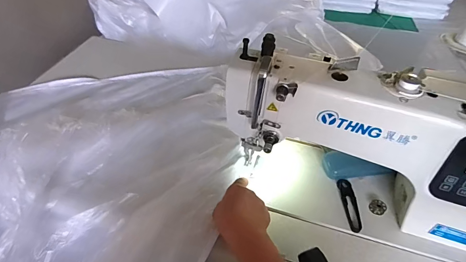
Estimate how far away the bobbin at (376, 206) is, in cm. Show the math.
Edges: (368, 207), (387, 207)
Physical size ≈ 3.2 cm
Apparent size = 387 − 368 = 19 px
Focal length ≈ 320 px
Distance from the camera = focal length × physical size / apparent size = 320 × 3.2 / 19 = 53.9 cm
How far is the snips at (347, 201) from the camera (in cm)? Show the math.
Edges: (342, 179), (358, 232)
Physical size ≈ 9.7 cm
Apparent size = √((358 − 342)² + (232 − 179)²) = 55 px
Distance from the camera = focal length × physical size / apparent size = 320 × 9.7 / 55 = 56.4 cm
